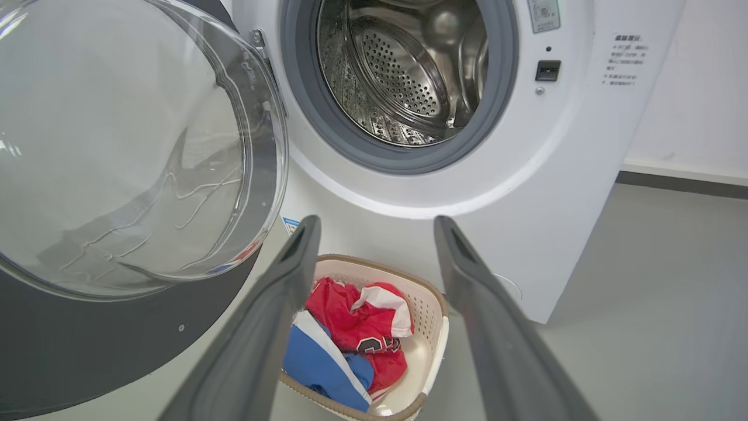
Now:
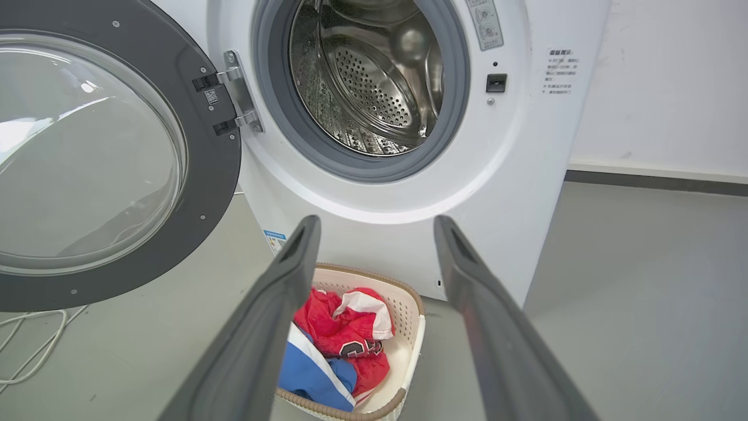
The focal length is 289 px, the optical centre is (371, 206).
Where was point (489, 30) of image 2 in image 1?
[545, 10]
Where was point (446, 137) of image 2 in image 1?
[485, 127]
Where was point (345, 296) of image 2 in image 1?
[364, 290]
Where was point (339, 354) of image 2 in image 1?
[356, 350]
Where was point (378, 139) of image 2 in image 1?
[403, 128]
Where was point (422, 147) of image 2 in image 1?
[457, 138]
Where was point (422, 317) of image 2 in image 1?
[445, 318]
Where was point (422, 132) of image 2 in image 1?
[450, 122]
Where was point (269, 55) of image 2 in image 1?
[296, 35]
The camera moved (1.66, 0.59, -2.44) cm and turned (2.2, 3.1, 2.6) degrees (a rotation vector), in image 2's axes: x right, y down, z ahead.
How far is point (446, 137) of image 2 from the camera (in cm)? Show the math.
In image 1: (485, 127)
Lens distortion: small
With the camera's turn undone = (485, 127) rotated by (-2.2, -3.1, -2.6) degrees = (463, 136)
Shift in x = 463 - 446 = 17 px
Pixels from centre = 463 - 371 = 92 px
Depth = (focal length * move right - pixels from centre * move ahead) / shift = (289 * 1.66 - 92 * (-2.44)) / 17 = (479.74 - (-224.48)) / 17 = 704.22 / 17 = 41.4 cm
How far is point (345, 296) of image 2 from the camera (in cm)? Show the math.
In image 1: (364, 290)
Lens distortion: small
With the camera's turn undone = (364, 290) rotated by (-2.2, -3.1, -2.6) degrees = (352, 303)
Shift in x = 352 - 345 = 7 px, too small to triangulate
Estimated depth ≈ 58.4 cm
